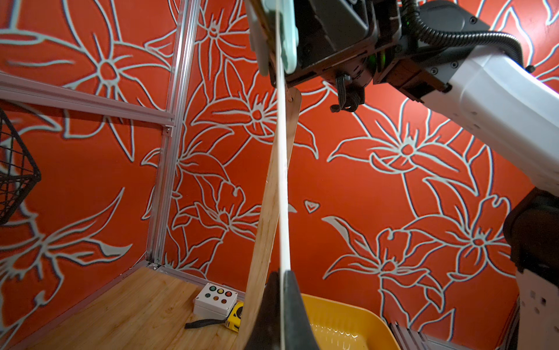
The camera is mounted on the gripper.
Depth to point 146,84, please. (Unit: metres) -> 0.469 m
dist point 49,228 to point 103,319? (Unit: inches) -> 7.6 in
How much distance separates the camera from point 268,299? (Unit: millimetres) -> 74 mm
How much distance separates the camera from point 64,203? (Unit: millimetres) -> 362 mm
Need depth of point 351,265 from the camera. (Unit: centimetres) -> 55.2 cm
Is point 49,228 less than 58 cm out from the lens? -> yes
